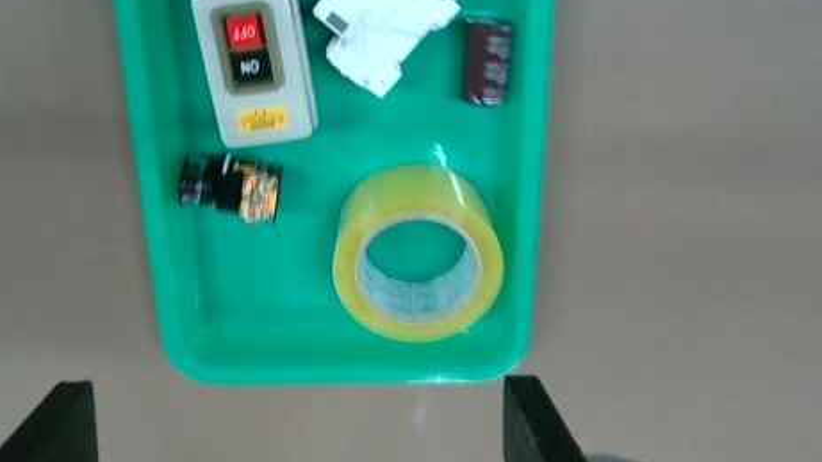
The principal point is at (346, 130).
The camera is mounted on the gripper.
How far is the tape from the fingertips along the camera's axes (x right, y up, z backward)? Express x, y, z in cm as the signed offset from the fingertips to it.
5.9, -6.1, -30.8

